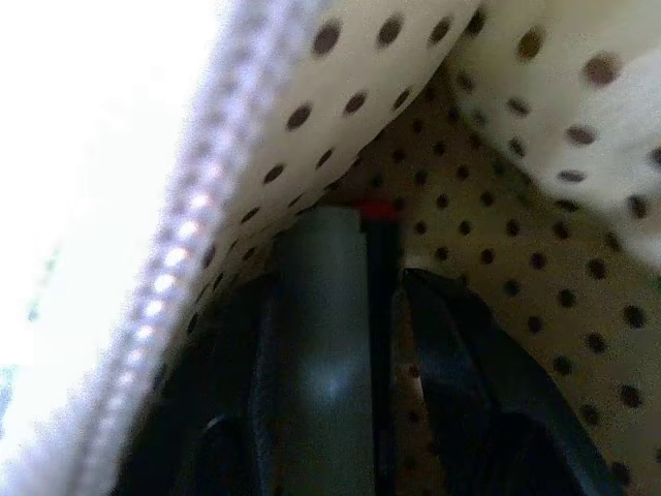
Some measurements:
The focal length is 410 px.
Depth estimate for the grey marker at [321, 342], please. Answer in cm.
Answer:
Roughly 9.3 cm
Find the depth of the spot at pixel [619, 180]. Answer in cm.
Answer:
Roughly 7.1 cm
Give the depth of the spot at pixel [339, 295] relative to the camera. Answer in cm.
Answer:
Roughly 9.6 cm
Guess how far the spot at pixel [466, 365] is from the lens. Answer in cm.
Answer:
Roughly 6.5 cm
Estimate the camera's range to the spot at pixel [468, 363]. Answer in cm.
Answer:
Roughly 6.4 cm
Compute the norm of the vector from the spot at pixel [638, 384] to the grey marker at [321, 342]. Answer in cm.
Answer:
Roughly 6.6 cm
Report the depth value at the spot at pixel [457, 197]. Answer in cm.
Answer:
Roughly 11.1 cm
